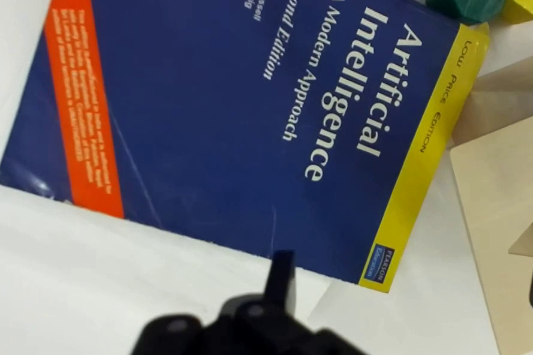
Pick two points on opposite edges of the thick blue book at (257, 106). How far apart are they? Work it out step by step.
True span ≈ 24.2 cm
Edges: (38, 45), (440, 158)
Span in pixels = sqrt((440 - 38)^2 + (158 - 45)^2) = 418 px
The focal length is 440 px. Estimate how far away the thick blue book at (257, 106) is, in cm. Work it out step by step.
Depth = focal length * true span / span in pixels = 440 * 24.2 / 418 = 25.5 cm
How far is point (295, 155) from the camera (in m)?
0.276
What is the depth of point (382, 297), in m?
0.343
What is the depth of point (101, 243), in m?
0.271
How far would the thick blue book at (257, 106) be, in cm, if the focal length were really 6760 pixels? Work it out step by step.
Depth = focal length * true span / span in pixels = 6760 * 24.2 / 418 = 391.4 cm
